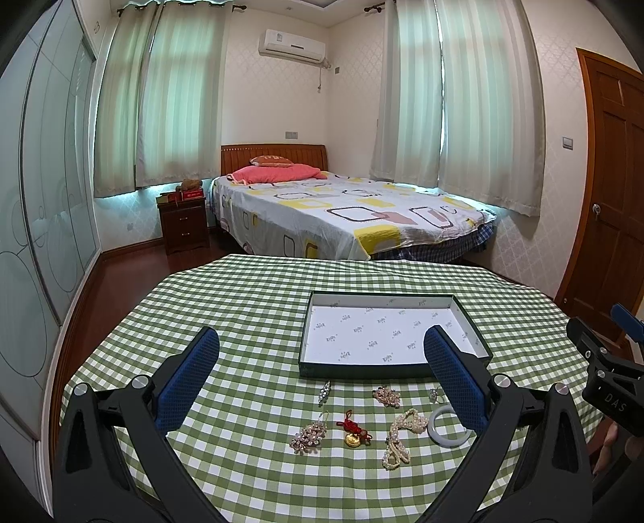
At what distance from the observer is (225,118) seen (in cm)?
216.4

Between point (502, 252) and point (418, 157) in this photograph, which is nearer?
point (502, 252)

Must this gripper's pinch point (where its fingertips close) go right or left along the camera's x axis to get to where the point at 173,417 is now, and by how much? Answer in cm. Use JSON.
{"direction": "left", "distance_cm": 5.3}

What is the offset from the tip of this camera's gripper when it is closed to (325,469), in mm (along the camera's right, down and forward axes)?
(3, 206, 78)

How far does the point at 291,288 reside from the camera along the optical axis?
1.953 ft

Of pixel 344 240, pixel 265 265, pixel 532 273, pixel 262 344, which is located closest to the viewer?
pixel 262 344

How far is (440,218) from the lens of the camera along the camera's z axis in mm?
1243

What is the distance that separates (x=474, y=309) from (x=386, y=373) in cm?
32.7

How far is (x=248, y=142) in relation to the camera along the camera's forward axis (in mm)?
2421

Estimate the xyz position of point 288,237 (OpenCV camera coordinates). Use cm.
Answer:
(-15.3, -9.9, 110.6)

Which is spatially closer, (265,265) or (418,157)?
(265,265)

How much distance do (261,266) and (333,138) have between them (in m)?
2.65

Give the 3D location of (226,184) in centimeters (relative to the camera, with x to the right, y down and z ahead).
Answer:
(-83.7, -65.5, 199.5)

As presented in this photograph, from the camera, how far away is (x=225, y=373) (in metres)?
0.34

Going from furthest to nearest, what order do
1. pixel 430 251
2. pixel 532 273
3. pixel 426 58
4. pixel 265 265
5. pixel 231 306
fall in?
pixel 426 58, pixel 532 273, pixel 430 251, pixel 265 265, pixel 231 306

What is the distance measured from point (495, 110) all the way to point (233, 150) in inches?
95.52

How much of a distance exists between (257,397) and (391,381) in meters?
0.20

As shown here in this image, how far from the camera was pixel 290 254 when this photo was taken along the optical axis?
1123mm

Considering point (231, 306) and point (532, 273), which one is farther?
point (532, 273)

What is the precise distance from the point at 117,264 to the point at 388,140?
2.80 m

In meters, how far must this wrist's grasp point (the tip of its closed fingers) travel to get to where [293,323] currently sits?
0.36

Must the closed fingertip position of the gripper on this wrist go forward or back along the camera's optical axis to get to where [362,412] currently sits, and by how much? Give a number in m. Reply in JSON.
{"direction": "forward", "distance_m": 0.160}

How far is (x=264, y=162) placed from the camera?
7.377 ft

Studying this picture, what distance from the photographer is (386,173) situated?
222.5 cm

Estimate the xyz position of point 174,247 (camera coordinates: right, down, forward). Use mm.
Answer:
(-1338, -112, 1962)

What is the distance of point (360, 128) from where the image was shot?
2460mm

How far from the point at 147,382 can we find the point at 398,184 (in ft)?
7.82
